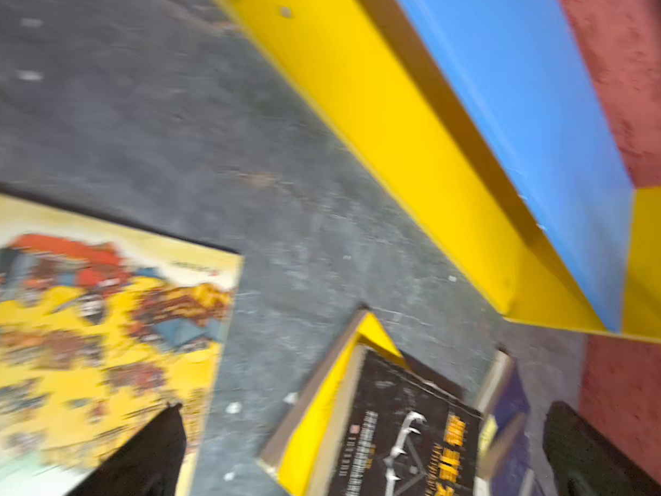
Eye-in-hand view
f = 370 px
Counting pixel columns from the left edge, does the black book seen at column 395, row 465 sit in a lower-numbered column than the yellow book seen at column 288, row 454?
No.

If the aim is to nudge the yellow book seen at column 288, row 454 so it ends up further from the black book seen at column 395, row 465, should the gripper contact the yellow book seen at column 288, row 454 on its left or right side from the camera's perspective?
Right.

